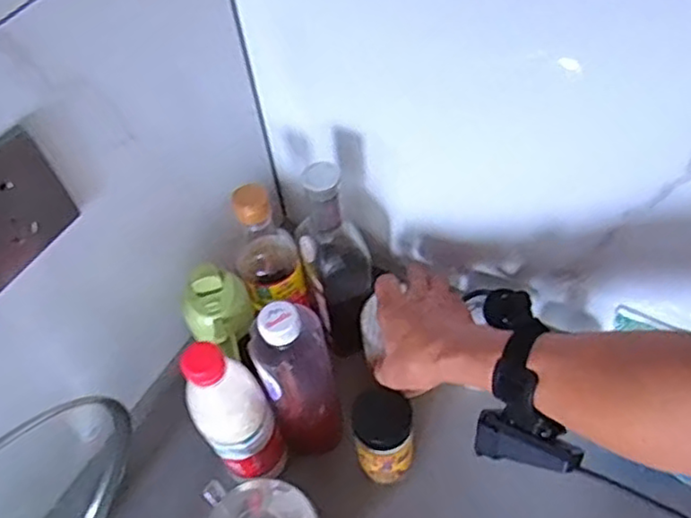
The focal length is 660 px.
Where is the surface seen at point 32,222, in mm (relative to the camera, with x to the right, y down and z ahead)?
(-221, -26, 469)

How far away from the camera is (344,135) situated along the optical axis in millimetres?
641

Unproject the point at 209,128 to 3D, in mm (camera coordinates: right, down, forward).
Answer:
(-153, -147, 743)

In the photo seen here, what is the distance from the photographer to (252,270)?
0.653m

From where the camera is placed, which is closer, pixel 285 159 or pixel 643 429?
pixel 643 429

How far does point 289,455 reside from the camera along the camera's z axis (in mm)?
668

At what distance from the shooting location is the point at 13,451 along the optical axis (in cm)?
53.4

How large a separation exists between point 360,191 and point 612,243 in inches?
10.09

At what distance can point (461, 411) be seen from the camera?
2.241 feet

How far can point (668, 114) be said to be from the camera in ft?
1.482

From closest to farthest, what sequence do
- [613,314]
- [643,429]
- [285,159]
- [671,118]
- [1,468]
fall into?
[643,429] → [671,118] → [1,468] → [613,314] → [285,159]

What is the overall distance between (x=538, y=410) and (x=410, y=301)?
159 millimetres

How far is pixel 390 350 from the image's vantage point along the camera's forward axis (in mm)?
573

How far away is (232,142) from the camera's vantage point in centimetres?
74.7

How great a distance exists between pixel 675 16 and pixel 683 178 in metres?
0.125

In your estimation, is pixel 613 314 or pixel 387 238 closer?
pixel 613 314

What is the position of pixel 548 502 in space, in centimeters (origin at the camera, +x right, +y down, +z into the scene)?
(20.4, 24.5, 65.6)

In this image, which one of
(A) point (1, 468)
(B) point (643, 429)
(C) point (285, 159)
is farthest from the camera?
(C) point (285, 159)

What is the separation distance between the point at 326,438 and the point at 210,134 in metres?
0.358

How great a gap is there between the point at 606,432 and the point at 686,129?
0.704 feet

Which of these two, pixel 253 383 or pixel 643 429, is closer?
pixel 643 429

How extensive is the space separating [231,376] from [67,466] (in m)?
0.164

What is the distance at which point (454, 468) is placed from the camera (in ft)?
2.247
